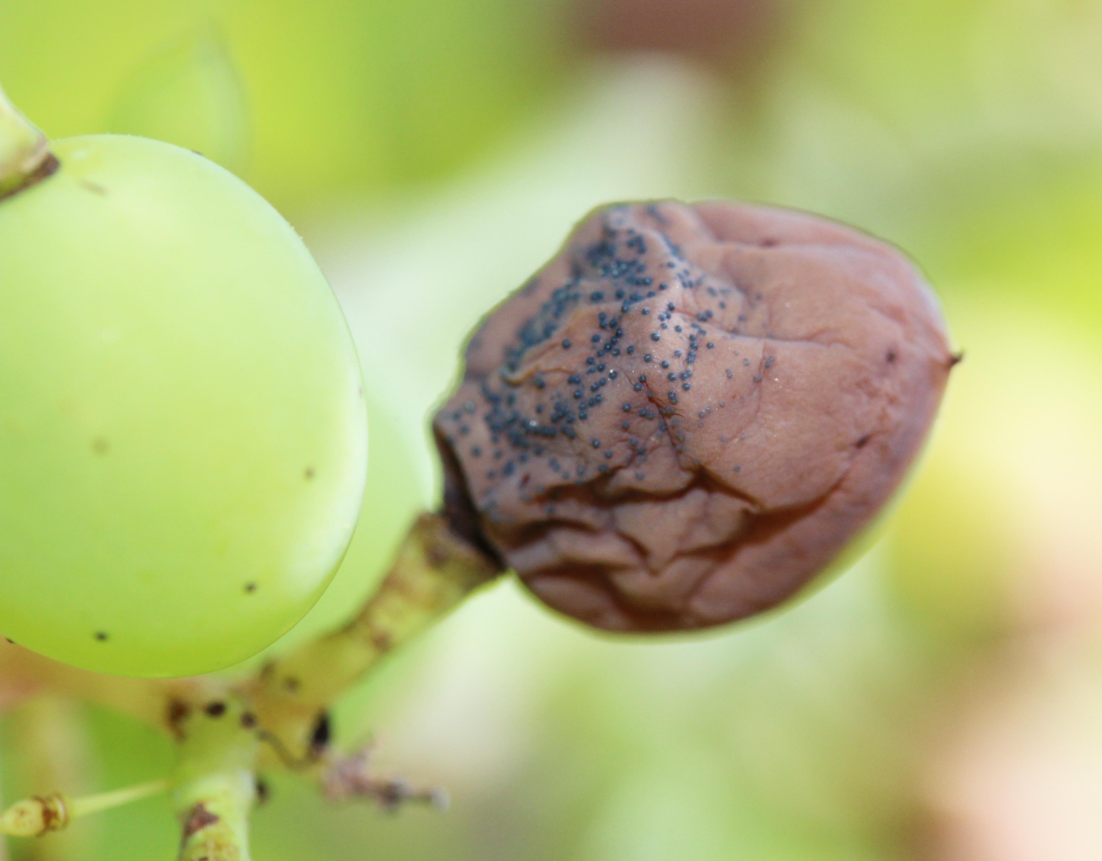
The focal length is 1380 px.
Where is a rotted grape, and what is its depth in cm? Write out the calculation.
Pixel: (691, 409)
Edges: (453, 519), (933, 299)
Apparent size = sqrt((933 - 453)^2 + (519 - 299)^2) = 528 px
Real size: about 1.3 cm
Distance = focal length * real size / apparent size = 1380 * 1.3 / 528 = 3.4 cm
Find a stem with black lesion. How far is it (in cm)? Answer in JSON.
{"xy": [370, 631], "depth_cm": 3.6}
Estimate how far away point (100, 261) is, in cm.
2.7
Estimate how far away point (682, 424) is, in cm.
3.3
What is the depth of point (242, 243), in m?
0.03
